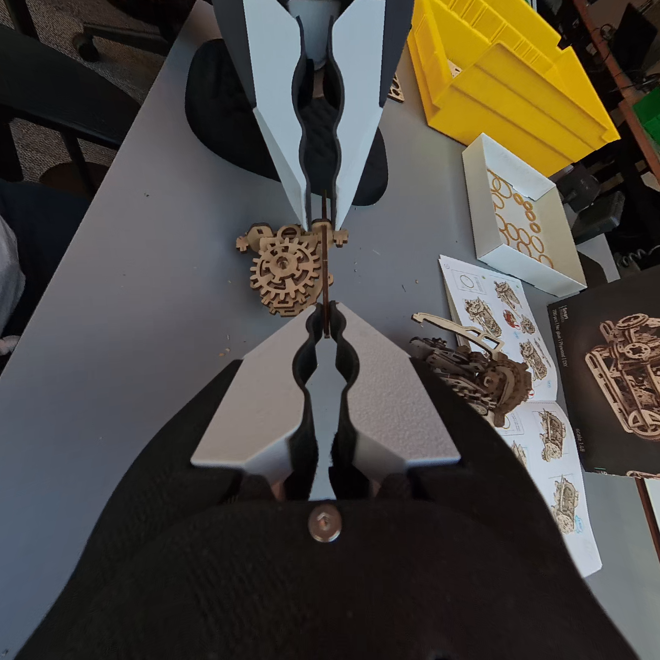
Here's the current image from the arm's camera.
Depth check: which is nearer the camera, the point at (60, 352) or the point at (435, 239)?
A: the point at (60, 352) B: the point at (435, 239)

A

So how far away from us is the point at (630, 315) in this picture?
A: 29 centimeters B: 41 centimeters C: 20 centimeters D: 58 centimeters

A

Is the point at (162, 655) farther from the camera than the point at (80, 499), or is it the other way around?
A: the point at (80, 499) B: the point at (162, 655)

A

camera to the point at (376, 96) distance pls
A: 14 centimeters B: 6 centimeters C: 3 centimeters

A

What's the depth to the point at (75, 94)?
A: 16 centimeters B: 28 centimeters C: 9 centimeters

B

how far apart the point at (162, 655) and the point at (435, 239)
A: 59 centimeters B: 34 centimeters

B

